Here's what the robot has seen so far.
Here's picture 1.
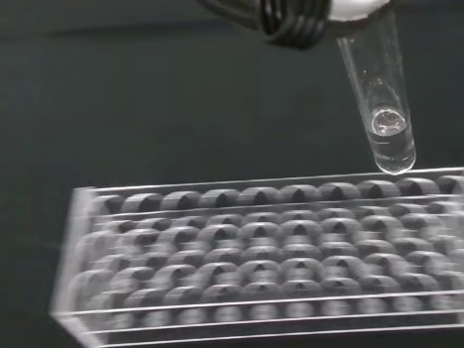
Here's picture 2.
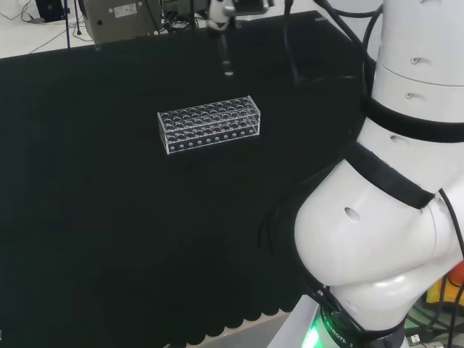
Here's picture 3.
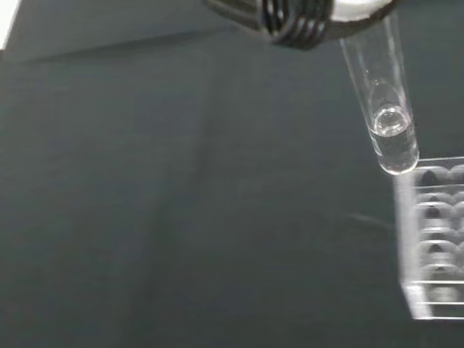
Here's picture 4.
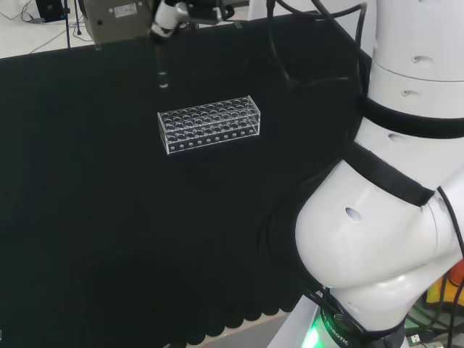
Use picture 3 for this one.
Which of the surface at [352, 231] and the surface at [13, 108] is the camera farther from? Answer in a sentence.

From the camera's viewpoint, the farther of the surface at [352, 231] and the surface at [13, 108] is the surface at [13, 108].

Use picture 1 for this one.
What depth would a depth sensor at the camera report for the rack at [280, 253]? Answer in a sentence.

The camera sees the rack at [280, 253] at a depth of 43.1 cm.

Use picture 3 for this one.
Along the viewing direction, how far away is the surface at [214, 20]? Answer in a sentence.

By my estimate, the surface at [214, 20] is 60.4 cm from the camera.

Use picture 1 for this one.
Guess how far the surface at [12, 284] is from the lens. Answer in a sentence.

The scene depth at the surface at [12, 284] is 44.4 cm.

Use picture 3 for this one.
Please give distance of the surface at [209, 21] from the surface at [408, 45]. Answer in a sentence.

The Euclidean distance from the surface at [209, 21] to the surface at [408, 45] measures 20.3 cm.

